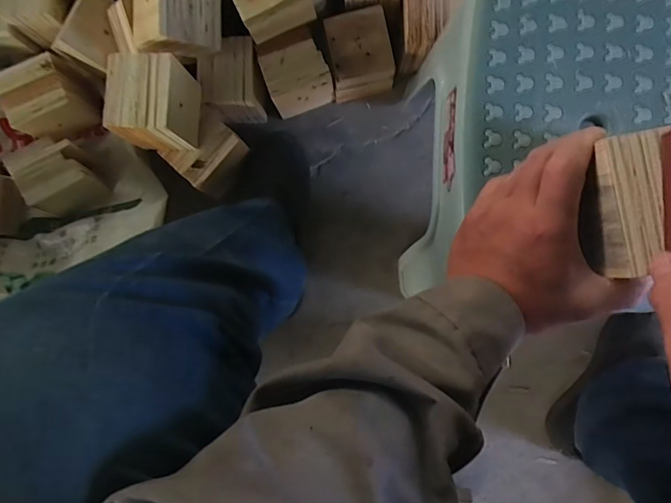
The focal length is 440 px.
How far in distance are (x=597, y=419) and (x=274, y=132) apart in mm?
605

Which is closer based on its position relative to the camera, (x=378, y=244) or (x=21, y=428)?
(x=21, y=428)

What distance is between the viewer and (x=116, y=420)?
20.1cm

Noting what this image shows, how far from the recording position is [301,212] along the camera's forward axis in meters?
0.70

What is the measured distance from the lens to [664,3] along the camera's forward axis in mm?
379

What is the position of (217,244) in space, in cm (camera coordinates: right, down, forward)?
(-11.6, -0.7, 43.6)

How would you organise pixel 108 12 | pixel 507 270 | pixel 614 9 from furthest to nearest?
1. pixel 108 12
2. pixel 614 9
3. pixel 507 270

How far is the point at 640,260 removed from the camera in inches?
11.18

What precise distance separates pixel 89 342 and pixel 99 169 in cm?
61.4

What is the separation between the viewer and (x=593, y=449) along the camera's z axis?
0.56 meters

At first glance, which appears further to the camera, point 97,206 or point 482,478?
point 97,206

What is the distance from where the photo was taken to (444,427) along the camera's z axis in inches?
9.84

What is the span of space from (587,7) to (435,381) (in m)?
0.35

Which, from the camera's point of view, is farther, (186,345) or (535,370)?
(535,370)

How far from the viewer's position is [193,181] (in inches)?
24.98

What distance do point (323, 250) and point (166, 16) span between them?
1.246 ft

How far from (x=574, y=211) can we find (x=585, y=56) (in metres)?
0.17

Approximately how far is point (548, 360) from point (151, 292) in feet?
1.98

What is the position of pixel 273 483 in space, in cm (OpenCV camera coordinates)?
(-2.8, 10.4, 19.9)

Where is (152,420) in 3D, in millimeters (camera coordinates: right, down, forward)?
(-89, 83, 217)

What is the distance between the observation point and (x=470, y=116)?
0.39 meters

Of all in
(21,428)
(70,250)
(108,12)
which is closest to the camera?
(21,428)

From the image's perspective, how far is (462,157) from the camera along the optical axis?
0.39 meters
